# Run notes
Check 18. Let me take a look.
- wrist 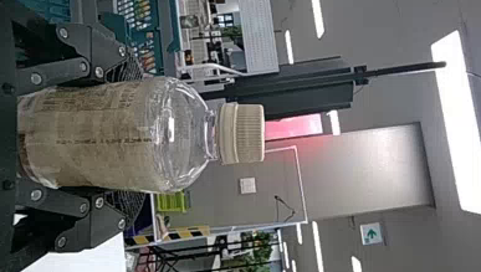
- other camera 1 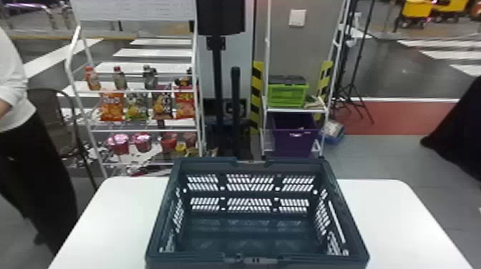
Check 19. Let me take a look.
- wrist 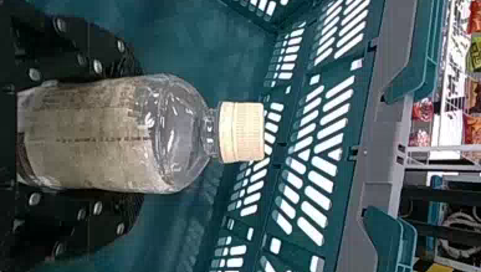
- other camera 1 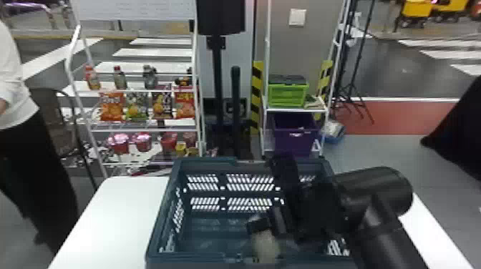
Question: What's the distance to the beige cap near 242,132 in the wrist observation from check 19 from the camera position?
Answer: 0.5 feet.

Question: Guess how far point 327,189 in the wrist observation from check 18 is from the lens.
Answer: 7.5 feet.

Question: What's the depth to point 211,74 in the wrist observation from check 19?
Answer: 1.2 feet.

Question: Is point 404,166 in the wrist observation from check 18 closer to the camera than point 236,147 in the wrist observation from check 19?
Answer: No.

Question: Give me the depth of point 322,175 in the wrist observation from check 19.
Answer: 0.7 feet.

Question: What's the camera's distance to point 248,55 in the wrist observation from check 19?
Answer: 1.3 feet.

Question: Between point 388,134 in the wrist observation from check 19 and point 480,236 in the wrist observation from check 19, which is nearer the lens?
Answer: Point 388,134 in the wrist observation from check 19.

